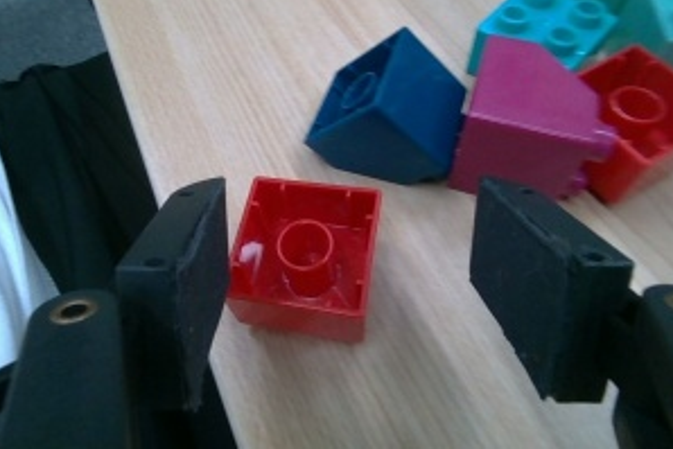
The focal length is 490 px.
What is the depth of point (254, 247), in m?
0.116
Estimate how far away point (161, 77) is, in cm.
17.7
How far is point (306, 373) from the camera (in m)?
0.117
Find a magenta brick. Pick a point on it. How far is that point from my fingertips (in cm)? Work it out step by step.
Where the fingertips would meet: at (349, 207), depth ≈ 11.2 cm
Magenta brick: at (536, 131), depth ≈ 11.4 cm
Forward = object depth - fingertip depth = 11.4 - 11.2 = 0.2 cm
Right of the fingertips ≈ 4.4 cm
Down from the fingertips ≈ -1.7 cm
Total distance = sqrt(forward^2 + right^2 + down^2) = sqrt(0.2^2 + 4.4^2 + (-1.7)^2) = 4.7 cm
